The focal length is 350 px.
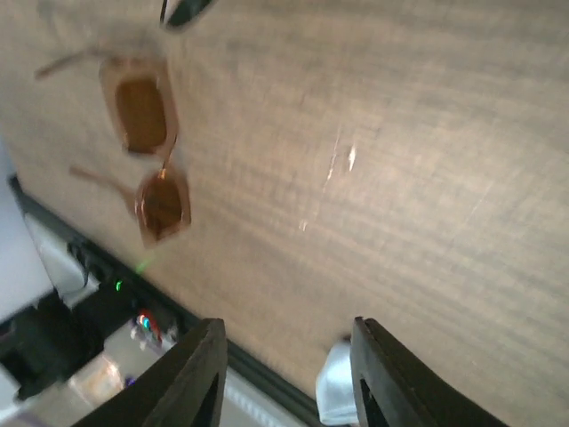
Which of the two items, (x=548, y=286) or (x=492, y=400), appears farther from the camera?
(x=492, y=400)

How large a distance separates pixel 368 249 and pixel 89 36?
0.264m

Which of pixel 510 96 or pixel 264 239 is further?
pixel 264 239

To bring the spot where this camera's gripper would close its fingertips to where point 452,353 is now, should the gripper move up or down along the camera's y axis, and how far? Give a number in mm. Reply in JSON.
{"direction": "down", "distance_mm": 54}

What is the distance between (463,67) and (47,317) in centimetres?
45.3

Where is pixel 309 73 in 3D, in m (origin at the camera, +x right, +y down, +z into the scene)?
(0.014, -0.073, 0.180)

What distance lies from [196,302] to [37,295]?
54.0 centimetres

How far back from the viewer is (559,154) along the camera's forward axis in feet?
0.450

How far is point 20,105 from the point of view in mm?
397

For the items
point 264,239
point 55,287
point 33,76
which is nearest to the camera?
point 264,239

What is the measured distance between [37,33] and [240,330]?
1.096 feet

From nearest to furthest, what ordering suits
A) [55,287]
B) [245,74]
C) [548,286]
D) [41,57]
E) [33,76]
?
[548,286], [245,74], [41,57], [33,76], [55,287]

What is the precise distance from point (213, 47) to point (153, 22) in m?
0.052

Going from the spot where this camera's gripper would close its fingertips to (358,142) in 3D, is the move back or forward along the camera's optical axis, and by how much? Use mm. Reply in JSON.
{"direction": "forward", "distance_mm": 88}

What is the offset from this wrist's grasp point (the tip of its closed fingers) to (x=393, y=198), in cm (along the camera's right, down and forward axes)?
(5.8, -4.2, 9.3)

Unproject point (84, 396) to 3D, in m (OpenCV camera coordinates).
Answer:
(-0.445, 0.409, 0.768)

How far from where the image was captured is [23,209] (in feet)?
1.925

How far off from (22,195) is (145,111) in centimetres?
45.4

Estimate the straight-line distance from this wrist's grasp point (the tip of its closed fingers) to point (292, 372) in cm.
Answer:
27.3

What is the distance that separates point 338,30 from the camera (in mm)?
162

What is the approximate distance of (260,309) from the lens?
31.7 cm

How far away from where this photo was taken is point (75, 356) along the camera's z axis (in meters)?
0.382

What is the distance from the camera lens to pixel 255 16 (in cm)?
18.2

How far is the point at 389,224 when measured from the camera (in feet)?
0.646

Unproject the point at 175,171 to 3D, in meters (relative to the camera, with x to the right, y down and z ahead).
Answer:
(-0.086, -0.034, 0.276)

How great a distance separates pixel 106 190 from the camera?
0.377 metres

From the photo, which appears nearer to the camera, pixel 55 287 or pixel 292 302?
pixel 292 302
